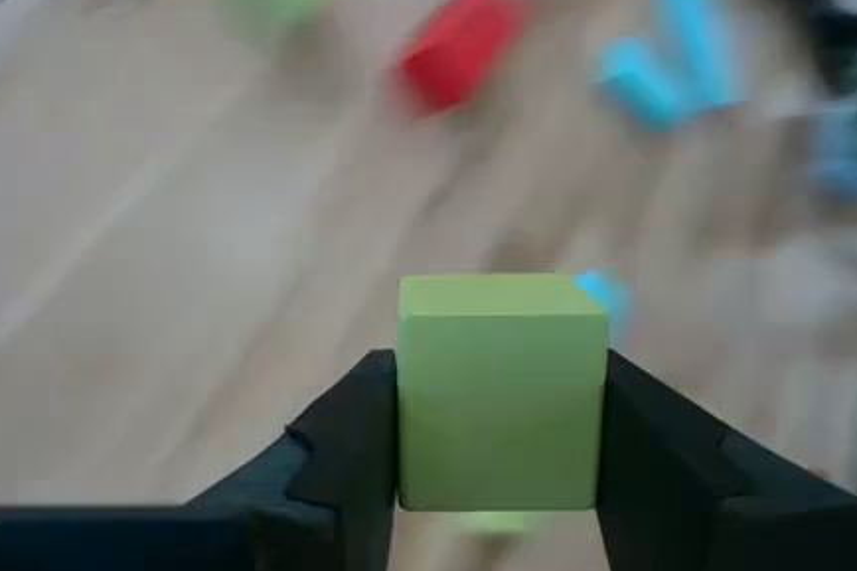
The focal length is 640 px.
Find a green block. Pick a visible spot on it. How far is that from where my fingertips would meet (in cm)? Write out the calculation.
Where the fingertips would meet: pixel (492, 384), depth ≈ 11.0 cm
Green block: pixel (500, 332), depth ≈ 8.6 cm
Ahead = object depth - fingertip depth = 8.6 - 11.0 = -2.4 cm
Right of the fingertips ≈ -0.1 cm
Down from the fingertips ≈ -1.1 cm
Straight-line distance = √(ahead² + right² + down²) = √((-2.4)² + (-0.1)² + (-1.1)²) = 2.6 cm
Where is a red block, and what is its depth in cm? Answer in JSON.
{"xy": [461, 42], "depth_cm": 27.9}
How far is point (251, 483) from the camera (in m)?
0.063
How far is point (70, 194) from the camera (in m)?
0.205
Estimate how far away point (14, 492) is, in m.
0.187
